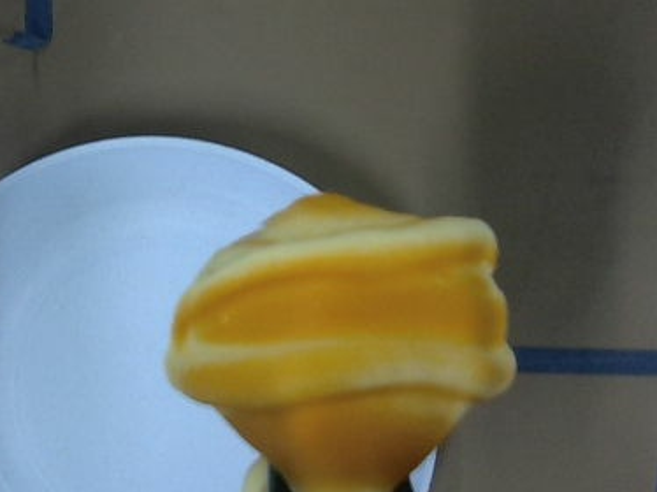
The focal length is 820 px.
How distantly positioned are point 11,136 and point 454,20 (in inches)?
6.74

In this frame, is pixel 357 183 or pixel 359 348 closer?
pixel 359 348

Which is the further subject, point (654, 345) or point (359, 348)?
point (654, 345)

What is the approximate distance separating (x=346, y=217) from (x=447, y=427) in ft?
0.120

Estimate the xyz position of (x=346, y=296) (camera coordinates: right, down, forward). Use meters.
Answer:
(0.003, 0.007, 0.123)

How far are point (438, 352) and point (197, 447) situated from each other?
0.704 feet

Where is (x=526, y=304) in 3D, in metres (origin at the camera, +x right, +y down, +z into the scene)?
(0.075, 0.022, 0.319)

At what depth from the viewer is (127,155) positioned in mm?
283

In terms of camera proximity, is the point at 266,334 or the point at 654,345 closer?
the point at 266,334

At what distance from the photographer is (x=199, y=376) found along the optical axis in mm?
124

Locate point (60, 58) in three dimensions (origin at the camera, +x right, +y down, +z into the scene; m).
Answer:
(-0.100, -0.070, 0.295)

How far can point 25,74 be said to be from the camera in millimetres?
296

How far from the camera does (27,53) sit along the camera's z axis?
11.59 inches

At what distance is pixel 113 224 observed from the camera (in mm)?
299

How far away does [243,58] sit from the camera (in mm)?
298

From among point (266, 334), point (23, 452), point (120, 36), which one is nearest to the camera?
point (266, 334)

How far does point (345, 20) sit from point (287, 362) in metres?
0.205

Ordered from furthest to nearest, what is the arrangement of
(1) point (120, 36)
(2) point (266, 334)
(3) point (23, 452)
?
(3) point (23, 452) → (1) point (120, 36) → (2) point (266, 334)

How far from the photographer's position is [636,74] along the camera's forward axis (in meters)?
0.305

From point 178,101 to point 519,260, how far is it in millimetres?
142

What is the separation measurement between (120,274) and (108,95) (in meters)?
0.068

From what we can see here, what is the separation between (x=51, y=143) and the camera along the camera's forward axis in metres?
0.301

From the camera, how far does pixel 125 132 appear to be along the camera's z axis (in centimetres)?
30.2
